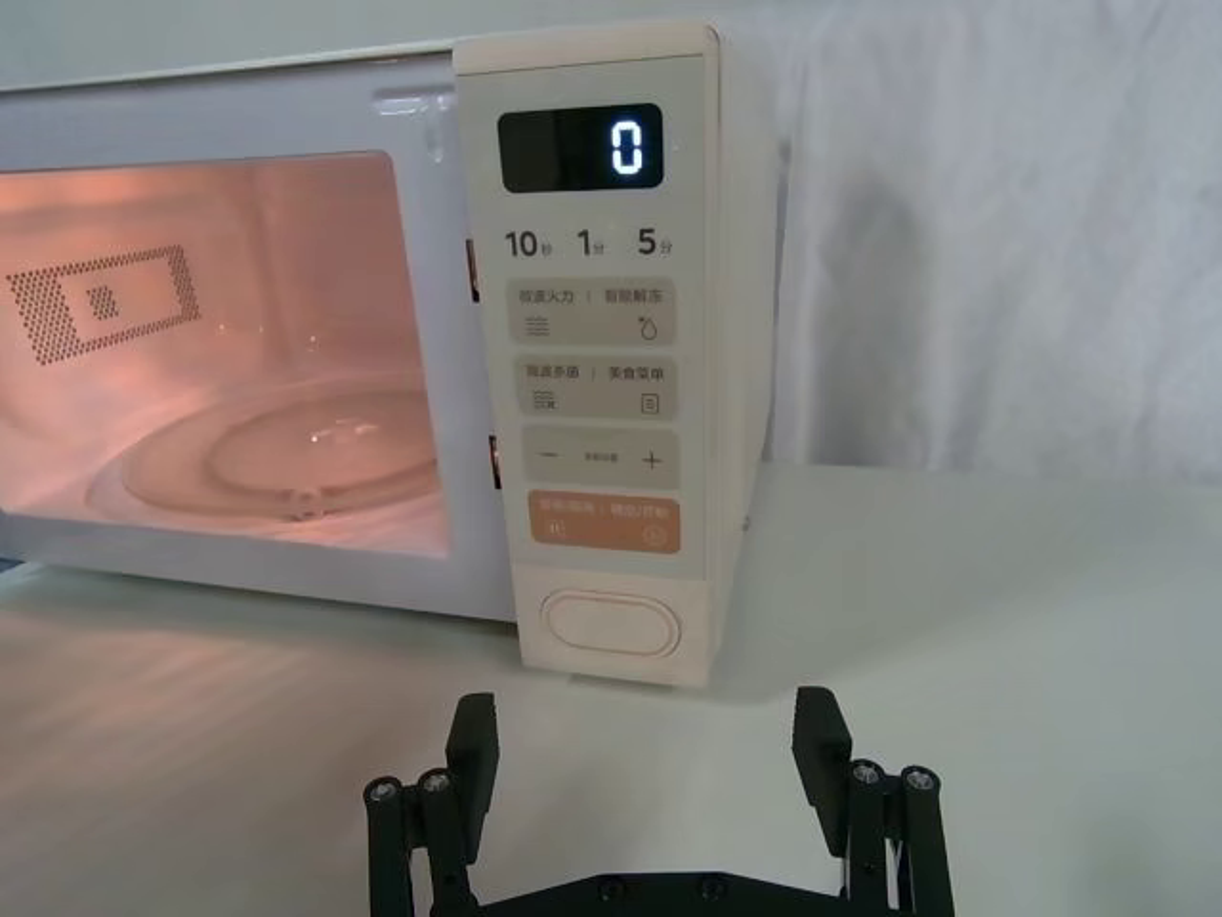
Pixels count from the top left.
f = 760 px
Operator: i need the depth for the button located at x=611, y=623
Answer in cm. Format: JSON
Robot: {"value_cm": 30}
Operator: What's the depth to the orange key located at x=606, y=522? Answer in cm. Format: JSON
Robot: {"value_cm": 29}
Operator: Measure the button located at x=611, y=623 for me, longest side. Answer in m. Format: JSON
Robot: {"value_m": 0.06}
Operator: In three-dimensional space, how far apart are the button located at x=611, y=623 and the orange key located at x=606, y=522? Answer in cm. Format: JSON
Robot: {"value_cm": 5}
